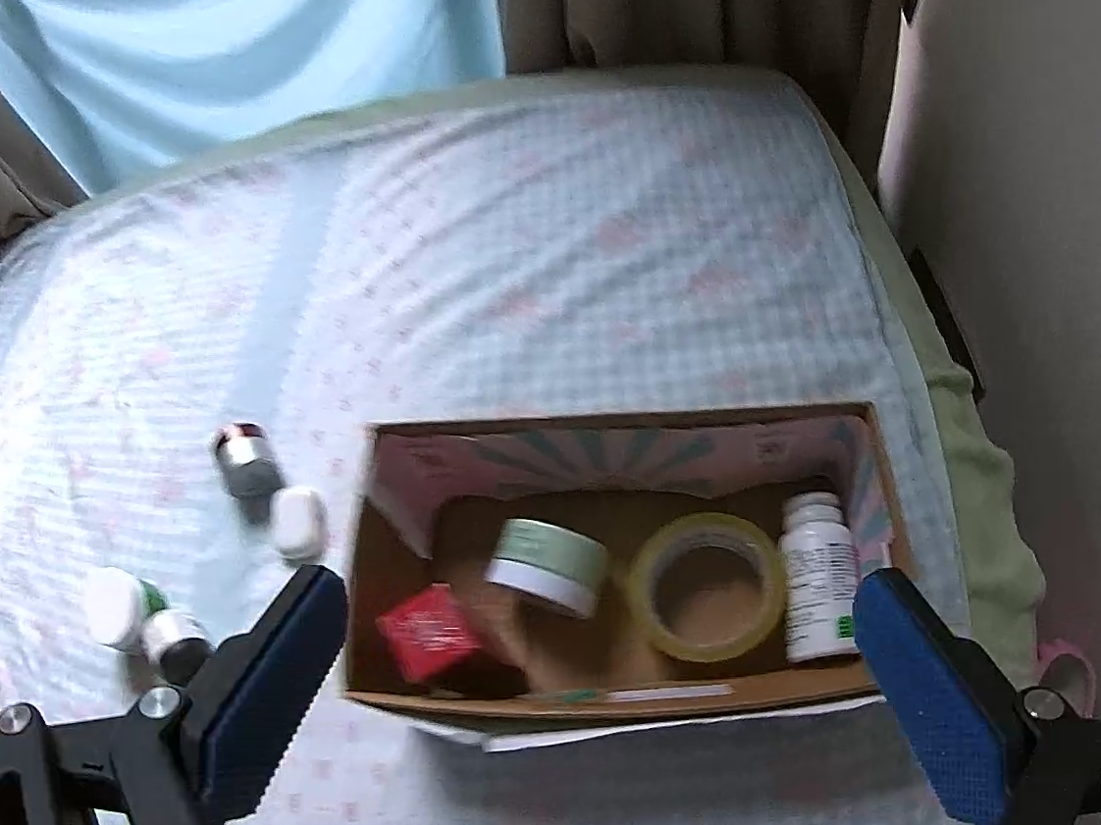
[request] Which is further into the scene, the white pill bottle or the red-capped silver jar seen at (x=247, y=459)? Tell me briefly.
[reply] the red-capped silver jar
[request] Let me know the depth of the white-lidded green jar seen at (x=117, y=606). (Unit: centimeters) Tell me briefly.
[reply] I'd estimate 34.6 cm.
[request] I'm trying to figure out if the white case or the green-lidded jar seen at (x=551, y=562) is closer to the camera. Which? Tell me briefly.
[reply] the green-lidded jar
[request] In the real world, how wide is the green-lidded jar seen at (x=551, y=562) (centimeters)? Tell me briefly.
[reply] Best guess: 4.4 cm.
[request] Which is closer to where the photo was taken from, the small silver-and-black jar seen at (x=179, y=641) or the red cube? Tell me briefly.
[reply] Looks like the red cube.
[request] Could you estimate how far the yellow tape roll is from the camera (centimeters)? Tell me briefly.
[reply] That's 36.1 cm.
